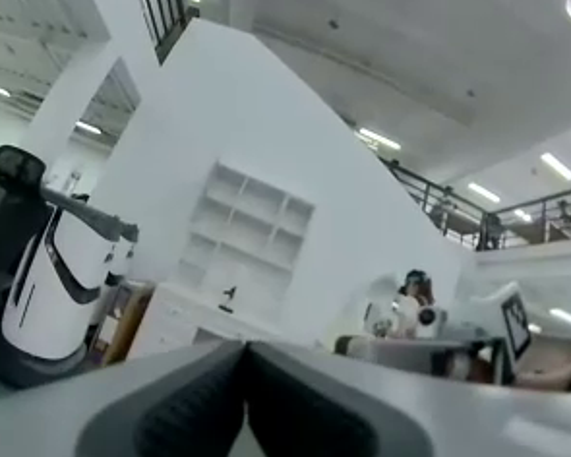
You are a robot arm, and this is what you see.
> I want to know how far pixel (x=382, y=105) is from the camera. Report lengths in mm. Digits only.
6627
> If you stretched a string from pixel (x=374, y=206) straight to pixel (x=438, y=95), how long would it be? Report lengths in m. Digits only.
4.385
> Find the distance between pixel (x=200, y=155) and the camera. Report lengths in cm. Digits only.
268.9
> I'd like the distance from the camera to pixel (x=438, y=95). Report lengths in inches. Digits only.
223.7
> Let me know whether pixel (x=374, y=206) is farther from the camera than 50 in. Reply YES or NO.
YES
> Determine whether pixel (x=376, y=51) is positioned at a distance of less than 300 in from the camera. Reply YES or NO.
YES
